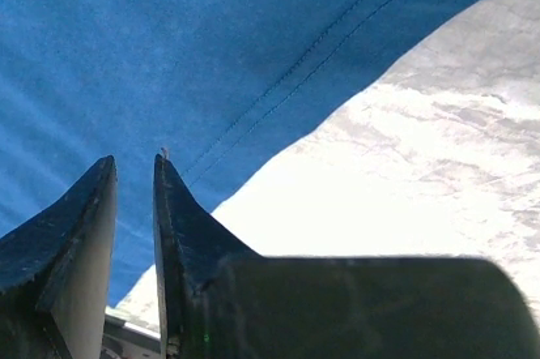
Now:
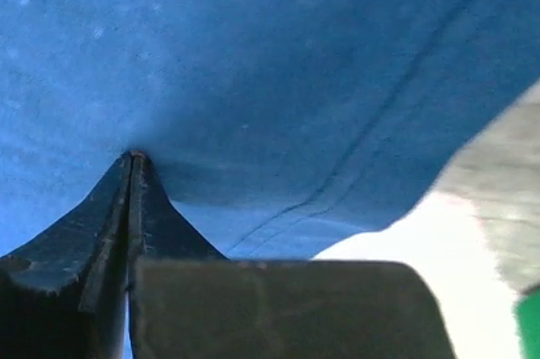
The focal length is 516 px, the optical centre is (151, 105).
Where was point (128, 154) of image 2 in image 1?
moved
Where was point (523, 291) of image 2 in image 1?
out of view
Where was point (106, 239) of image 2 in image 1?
on the gripper
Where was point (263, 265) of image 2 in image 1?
on the gripper
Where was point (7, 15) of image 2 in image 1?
out of view
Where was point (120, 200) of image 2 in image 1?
on the gripper
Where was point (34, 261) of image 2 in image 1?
on the gripper
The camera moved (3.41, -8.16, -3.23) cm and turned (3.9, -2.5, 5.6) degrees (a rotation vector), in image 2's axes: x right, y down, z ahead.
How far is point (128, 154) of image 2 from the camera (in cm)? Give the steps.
Same point in image 1: it moved, so can't triangulate
Depth by eye ≈ 14.8 cm
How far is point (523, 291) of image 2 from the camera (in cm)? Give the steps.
Same point in image 1: out of view, so can't triangulate
Depth by eye ≈ 16.4 cm
